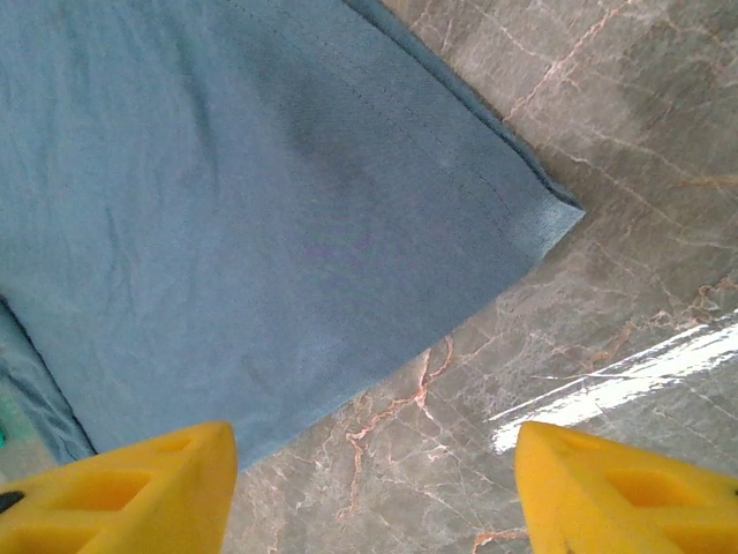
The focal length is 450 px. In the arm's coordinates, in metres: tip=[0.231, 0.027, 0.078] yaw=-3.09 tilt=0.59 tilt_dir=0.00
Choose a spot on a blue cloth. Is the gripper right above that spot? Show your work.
Blue cloth: at (260, 199)
Spot straight below the gripper: (488, 314)
Gap right in the picture: about -0.093 m
Gap up in the picture: about 0.024 m
Picture right, in the arm's axes = (cos(yaw), sin(yaw)) = (cos(-3.09), sin(-3.09)) = (-0.999, -0.052)
Picture up, in the arm's axes = (-sin(yaw), cos(yaw)) = (0.052, -0.999)
Move = gap right * picture right + gap up * picture up = -0.093 * (-0.999, -0.052) + 0.024 * (0.052, -0.999) = (0.094, -0.019) m
Target = tip + move = (0.231, 0.027) + (0.094, -0.019) = (0.325, 0.008) m
Length of the move = sqrt(0.094^2 + (-0.019)^2) = 0.096 m
Lined up (within 0.02 m)? 0.096 >= 0.02, so no
